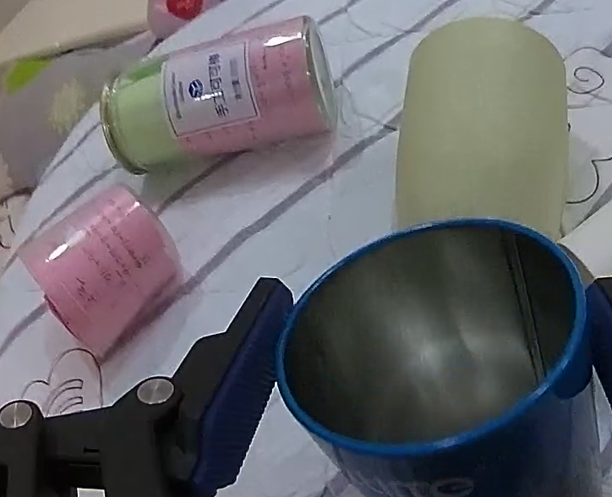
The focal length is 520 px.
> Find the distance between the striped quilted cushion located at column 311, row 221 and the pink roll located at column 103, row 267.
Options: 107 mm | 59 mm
107 mm
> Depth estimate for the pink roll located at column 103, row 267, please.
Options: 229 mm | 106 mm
229 mm
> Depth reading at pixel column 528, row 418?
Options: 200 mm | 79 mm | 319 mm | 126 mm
79 mm
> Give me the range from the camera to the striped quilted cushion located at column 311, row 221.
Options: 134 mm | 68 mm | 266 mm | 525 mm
266 mm
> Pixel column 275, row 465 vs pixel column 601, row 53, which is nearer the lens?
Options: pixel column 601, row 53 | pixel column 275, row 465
pixel column 275, row 465
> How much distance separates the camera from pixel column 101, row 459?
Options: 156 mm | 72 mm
72 mm
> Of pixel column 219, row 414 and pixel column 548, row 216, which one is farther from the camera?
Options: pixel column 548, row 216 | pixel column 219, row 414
pixel column 548, row 216
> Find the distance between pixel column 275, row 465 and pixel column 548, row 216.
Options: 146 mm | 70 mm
146 mm
